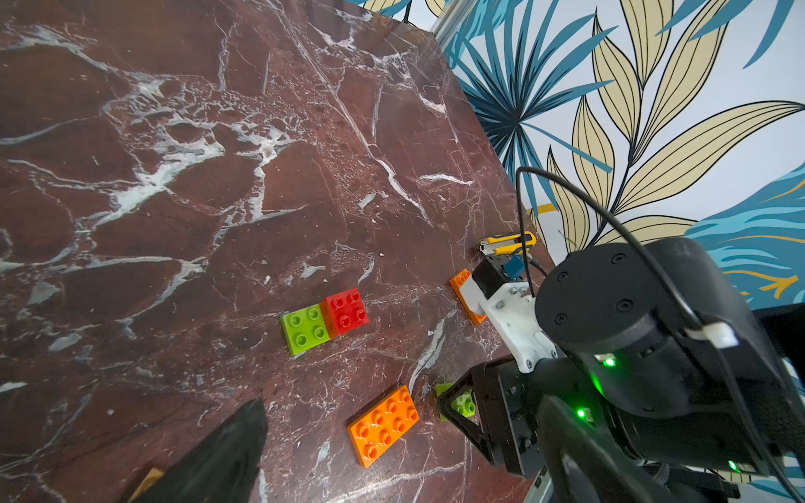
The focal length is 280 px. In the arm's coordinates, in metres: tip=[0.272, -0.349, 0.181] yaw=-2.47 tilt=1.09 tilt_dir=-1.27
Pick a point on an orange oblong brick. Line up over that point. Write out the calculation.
Orange oblong brick: pixel (378, 428)
Where the gripper would land: (276, 414)
Offset right in the image: about 0.084 m
Offset up in the image: about -0.010 m
Image right, in the arm's axes = (cos(yaw), sin(yaw)) = (cos(-2.47), sin(-2.47)) = (-0.783, -0.622)
Image up, in the arm's axes = (-sin(yaw), cos(yaw)) = (0.622, -0.783)
Move = offset right * image right + offset up * image up = 0.084 * (-0.783, -0.622) + (-0.010) * (0.622, -0.783) = (-0.072, -0.044) m
Target = tip + move = (0.272, -0.349) + (-0.072, -0.044) = (0.200, -0.393) m
Distance to move = sqrt((-0.072)^2 + (-0.044)^2) = 0.084 m
Lined up already (within 0.02 m)? 0.084 >= 0.02, so no
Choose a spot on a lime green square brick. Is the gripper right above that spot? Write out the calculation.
Lime green square brick: pixel (306, 334)
Where the gripper would land: (276, 414)
Offset right in the image: about 0.010 m
Offset up in the image: about 0.056 m
Image right, in the arm's axes = (cos(yaw), sin(yaw)) = (cos(-2.47), sin(-2.47)) = (-0.783, -0.622)
Image up, in the arm's axes = (-sin(yaw), cos(yaw)) = (0.622, -0.783)
Move = offset right * image right + offset up * image up = 0.010 * (-0.783, -0.622) + 0.056 * (0.622, -0.783) = (0.027, -0.050) m
Target = tip + move = (0.272, -0.349) + (0.027, -0.050) = (0.299, -0.399) m
Distance to move = sqrt(0.027^2 + (-0.050)^2) = 0.057 m
Lined up (within 0.02 m)? 0.057 >= 0.02, so no
